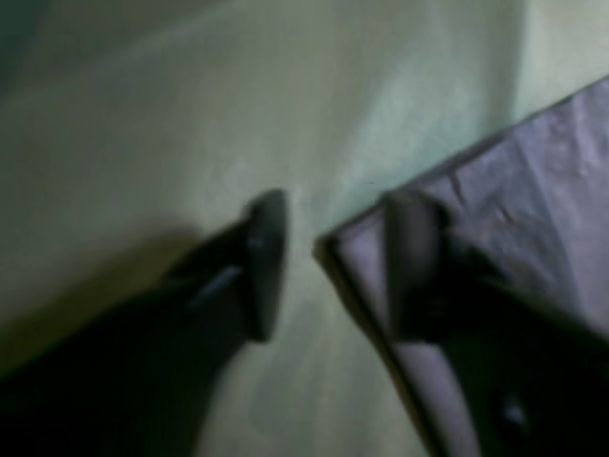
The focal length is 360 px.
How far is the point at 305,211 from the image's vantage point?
15.6 centimetres

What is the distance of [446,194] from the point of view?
171 millimetres

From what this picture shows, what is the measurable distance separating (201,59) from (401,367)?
156 mm

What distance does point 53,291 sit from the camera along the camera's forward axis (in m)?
0.133

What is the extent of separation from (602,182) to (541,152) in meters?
0.049

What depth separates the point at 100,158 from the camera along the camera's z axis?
0.140 metres

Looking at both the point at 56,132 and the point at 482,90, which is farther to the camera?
the point at 482,90

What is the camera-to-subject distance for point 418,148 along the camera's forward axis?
170mm

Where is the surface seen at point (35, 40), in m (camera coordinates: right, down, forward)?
(-0.095, -0.067, 0.139)

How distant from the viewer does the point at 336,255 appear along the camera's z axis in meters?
0.157

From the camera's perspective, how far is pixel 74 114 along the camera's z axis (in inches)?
5.49

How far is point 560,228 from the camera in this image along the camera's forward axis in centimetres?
18.7

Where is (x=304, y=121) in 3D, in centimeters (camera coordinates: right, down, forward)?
(0.1, -4.6, 15.9)

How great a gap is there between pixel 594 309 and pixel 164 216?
23.1cm

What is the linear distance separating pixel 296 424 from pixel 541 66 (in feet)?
0.733

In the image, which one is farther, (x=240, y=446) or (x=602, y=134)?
(x=602, y=134)

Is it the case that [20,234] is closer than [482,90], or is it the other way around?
[20,234]

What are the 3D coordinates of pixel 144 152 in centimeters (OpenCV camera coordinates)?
(-6.0, -2.9, 14.3)

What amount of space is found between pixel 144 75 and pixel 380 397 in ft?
0.538

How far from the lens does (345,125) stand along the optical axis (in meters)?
0.163

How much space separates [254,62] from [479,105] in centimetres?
11.4
